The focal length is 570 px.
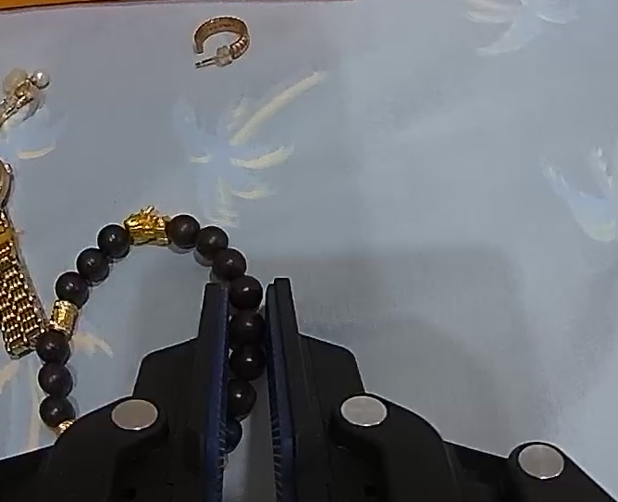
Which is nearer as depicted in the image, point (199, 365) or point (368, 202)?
point (199, 365)

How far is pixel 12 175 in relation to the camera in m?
0.152

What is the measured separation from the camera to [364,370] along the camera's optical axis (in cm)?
12.4

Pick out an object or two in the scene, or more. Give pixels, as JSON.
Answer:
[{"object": "single gold hoop earring", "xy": [217, 40]}, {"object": "dark bead bracelet", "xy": [142, 287]}]

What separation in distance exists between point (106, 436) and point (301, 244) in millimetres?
75

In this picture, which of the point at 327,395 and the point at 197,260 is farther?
the point at 197,260

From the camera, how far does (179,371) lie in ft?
0.309

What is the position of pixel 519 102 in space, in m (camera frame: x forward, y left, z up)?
(0.153, -0.061, 0.040)

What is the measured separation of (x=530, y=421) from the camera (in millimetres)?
115

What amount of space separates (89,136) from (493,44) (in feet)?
0.416

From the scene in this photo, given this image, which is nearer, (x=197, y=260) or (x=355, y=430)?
(x=355, y=430)

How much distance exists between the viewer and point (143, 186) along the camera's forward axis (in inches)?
5.86

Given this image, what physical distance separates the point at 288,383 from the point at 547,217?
83 mm

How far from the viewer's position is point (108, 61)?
0.172 meters

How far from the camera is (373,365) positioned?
0.124 metres

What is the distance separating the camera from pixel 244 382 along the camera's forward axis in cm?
12.2

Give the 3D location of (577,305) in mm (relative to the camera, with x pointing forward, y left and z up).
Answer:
(126, -64, -15)

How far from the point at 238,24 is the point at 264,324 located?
100mm
